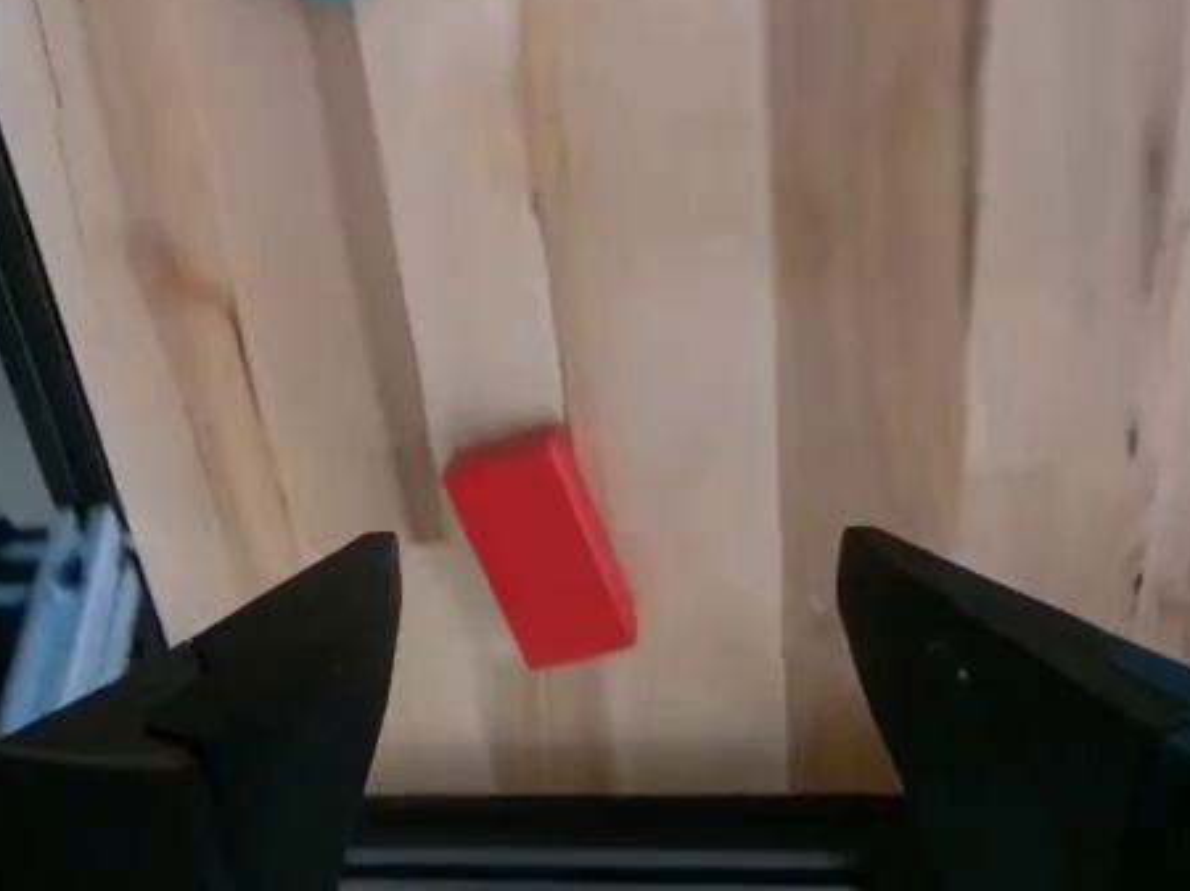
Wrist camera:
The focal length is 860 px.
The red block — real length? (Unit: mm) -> 63 millimetres
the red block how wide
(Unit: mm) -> 32 millimetres
